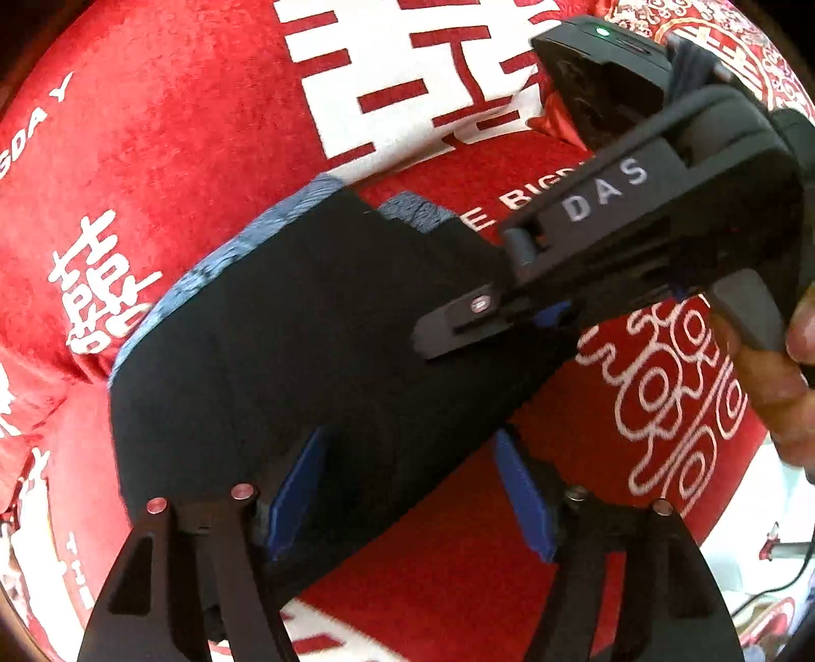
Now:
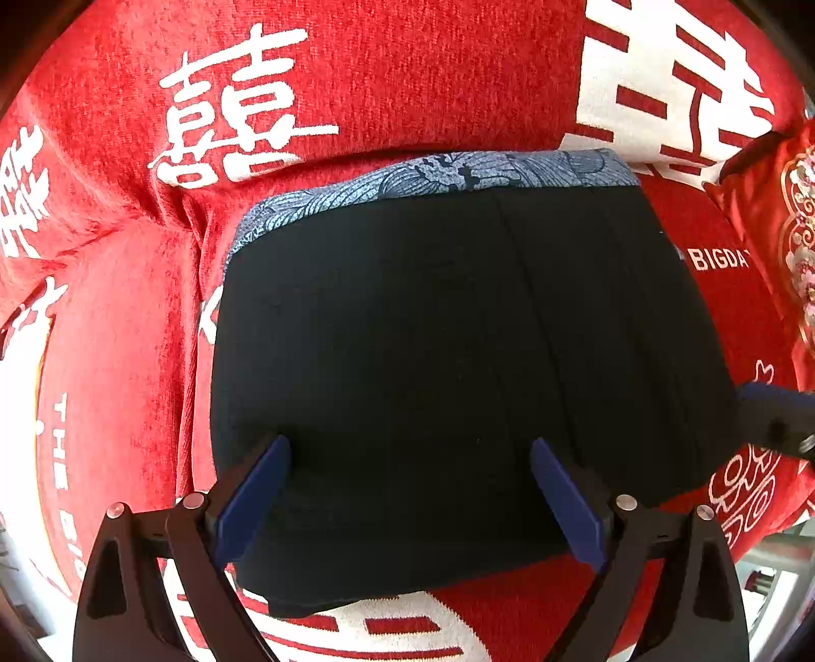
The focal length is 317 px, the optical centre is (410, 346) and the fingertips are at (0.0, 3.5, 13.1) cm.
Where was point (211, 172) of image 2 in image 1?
[104, 336]
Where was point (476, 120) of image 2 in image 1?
[243, 213]
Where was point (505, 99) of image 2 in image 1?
[255, 183]
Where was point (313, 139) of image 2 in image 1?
[150, 287]
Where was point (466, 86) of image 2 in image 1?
[223, 192]
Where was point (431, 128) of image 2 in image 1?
[216, 238]
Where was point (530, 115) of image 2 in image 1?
[280, 181]
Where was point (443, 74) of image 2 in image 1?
[204, 194]
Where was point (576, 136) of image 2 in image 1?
[333, 170]
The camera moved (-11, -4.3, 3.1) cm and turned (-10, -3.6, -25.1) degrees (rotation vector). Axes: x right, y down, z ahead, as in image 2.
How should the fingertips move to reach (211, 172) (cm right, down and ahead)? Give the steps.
Same point in image 1: (104, 336)
Lens distortion: too large to triangulate
Estimated depth ≈ 18.6 cm
Right of the camera ≈ -15.8 cm
Down from the camera ≈ -13.7 cm
Offset = (right, down, depth) - fingertips = (-15.8, -13.7, 18.6) - (0.0, 3.5, 13.1) = (-15.8, -17.2, 5.5) cm
If I closed now, would that point be between the fingertips? no
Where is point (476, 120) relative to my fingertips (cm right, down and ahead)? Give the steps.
Same point in image 1: (243, 213)
Lens distortion: too large to triangulate
Estimated depth ≈ 18.3 cm
Right of the camera ≈ 4.8 cm
Down from the camera ≈ -16.3 cm
Offset = (right, down, depth) - fingertips = (4.8, -16.3, 18.3) - (0.0, 3.5, 13.1) = (4.8, -19.8, 5.2) cm
If I closed now, would that point be between the fingertips? no
